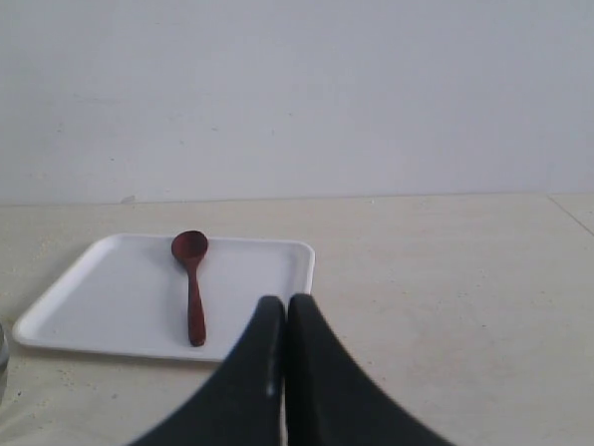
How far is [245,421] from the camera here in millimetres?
69

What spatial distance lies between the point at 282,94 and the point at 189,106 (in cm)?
12.3

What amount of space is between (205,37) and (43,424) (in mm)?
443

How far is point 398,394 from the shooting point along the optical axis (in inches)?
15.29

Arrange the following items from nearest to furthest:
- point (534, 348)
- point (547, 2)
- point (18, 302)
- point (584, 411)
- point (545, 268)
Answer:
1. point (584, 411)
2. point (534, 348)
3. point (18, 302)
4. point (545, 268)
5. point (547, 2)

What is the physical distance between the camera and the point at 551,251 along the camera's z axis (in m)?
0.569

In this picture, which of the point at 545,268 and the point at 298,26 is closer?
the point at 545,268

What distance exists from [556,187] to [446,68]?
246 mm

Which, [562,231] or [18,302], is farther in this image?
[562,231]

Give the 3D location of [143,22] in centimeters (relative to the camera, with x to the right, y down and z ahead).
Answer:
(-18.6, -24.2, 58.4)

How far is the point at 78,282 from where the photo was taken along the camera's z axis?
523mm

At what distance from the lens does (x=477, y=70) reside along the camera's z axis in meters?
0.618

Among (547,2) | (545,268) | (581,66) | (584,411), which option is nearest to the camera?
(584,411)

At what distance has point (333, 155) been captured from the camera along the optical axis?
67.4cm

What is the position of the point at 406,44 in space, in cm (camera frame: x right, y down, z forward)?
(13.4, -22.0, 60.0)

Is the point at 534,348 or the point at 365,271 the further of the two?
the point at 365,271

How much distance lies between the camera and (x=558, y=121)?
0.655 meters

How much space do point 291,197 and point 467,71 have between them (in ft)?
0.933

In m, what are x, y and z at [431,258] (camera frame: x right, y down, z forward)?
(0.151, 0.040, 0.560)

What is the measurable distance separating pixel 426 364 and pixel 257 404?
1.218 feet

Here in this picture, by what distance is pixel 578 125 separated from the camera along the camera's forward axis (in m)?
0.659

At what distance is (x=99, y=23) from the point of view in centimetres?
58.4

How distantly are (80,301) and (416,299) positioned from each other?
0.334 m
